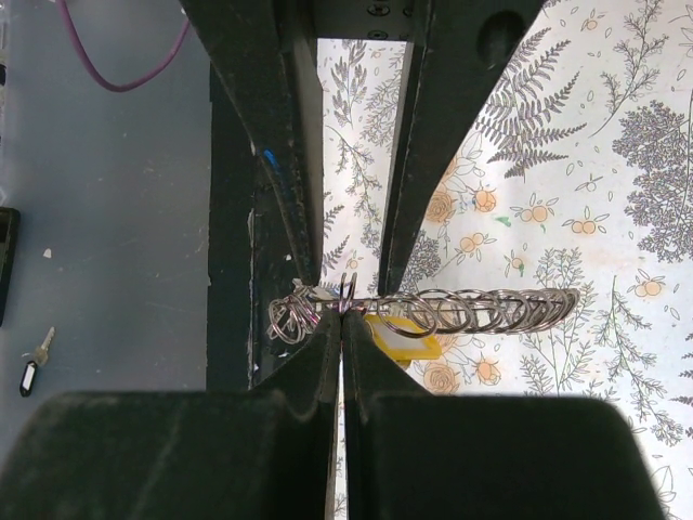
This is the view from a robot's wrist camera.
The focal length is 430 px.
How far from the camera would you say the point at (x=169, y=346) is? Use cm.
46.6 cm
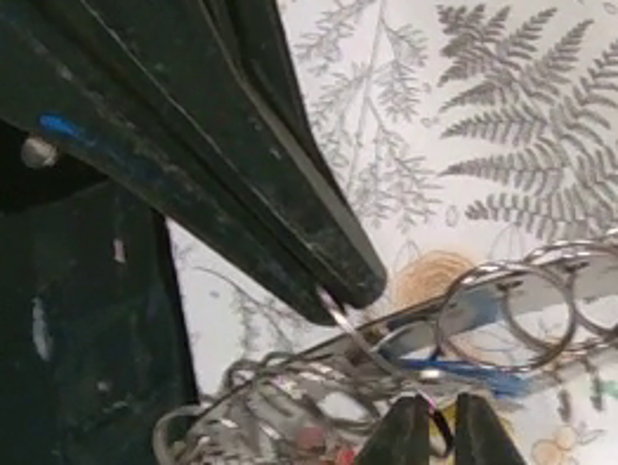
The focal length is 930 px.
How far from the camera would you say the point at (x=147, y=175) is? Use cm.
12.5 cm
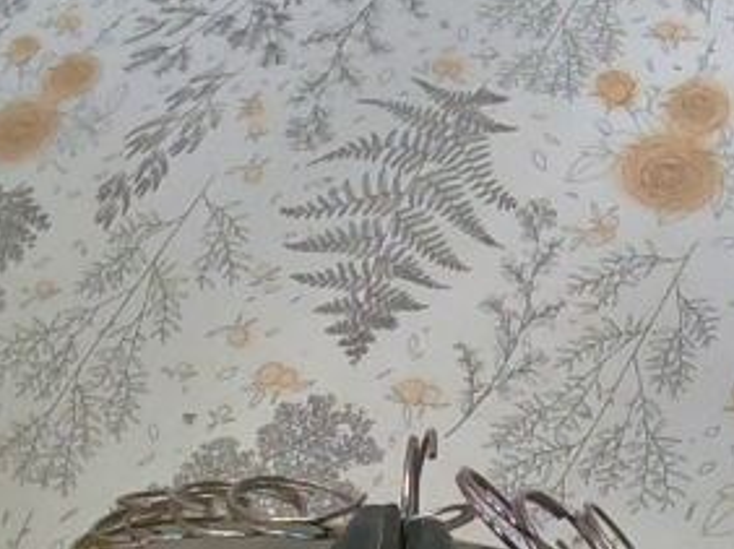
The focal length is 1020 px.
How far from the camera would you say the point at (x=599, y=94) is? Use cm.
48.8 cm
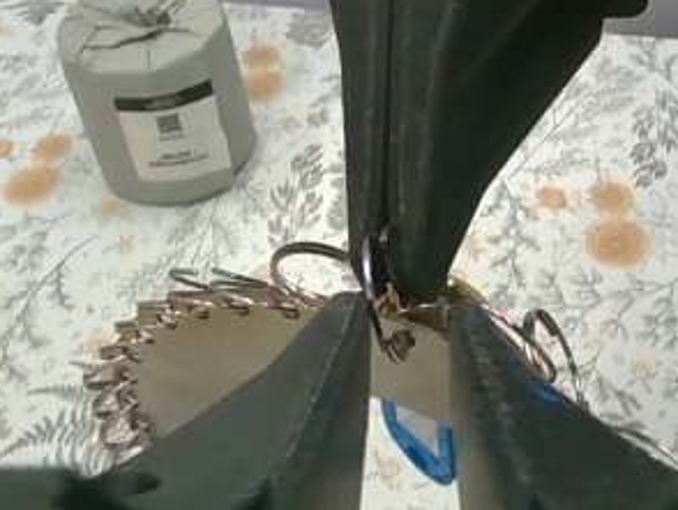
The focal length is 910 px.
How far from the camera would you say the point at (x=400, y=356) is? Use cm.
16.7 cm
